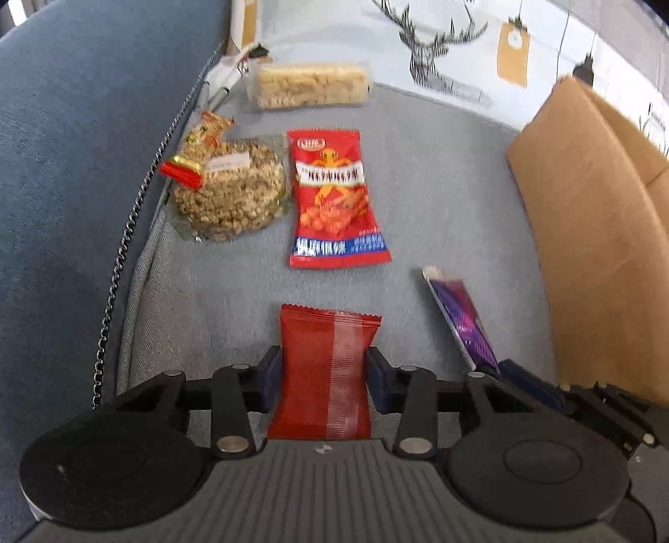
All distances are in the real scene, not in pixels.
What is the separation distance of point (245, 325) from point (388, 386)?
11.0 cm

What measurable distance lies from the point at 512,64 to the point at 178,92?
0.49 metres

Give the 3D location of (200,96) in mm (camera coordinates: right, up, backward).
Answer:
(-123, 178, -247)

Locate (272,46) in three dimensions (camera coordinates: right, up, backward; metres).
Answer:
(-0.074, 0.321, -0.337)

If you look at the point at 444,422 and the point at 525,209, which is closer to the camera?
the point at 444,422

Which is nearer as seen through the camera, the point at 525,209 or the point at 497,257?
the point at 497,257

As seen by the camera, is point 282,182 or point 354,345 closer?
point 354,345

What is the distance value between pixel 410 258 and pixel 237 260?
0.12m

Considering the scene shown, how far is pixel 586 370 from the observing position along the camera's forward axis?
0.17 meters

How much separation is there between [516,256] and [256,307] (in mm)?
222

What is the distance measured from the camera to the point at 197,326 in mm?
180

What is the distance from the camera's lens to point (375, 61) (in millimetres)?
340

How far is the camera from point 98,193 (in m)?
0.12

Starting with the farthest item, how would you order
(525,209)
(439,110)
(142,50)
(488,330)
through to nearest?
(439,110) → (525,209) → (488,330) → (142,50)

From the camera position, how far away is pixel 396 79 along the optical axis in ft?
1.06

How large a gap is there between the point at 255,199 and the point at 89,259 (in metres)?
0.11

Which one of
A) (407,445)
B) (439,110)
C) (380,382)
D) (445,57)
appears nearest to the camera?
(407,445)

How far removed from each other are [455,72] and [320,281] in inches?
15.54

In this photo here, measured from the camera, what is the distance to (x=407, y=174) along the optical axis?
256mm

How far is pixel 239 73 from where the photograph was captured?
0.980ft

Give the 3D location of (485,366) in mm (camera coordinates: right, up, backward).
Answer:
(95, -52, -165)

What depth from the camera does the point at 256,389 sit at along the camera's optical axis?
9.6 centimetres

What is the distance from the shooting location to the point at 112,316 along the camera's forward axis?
0.15 meters
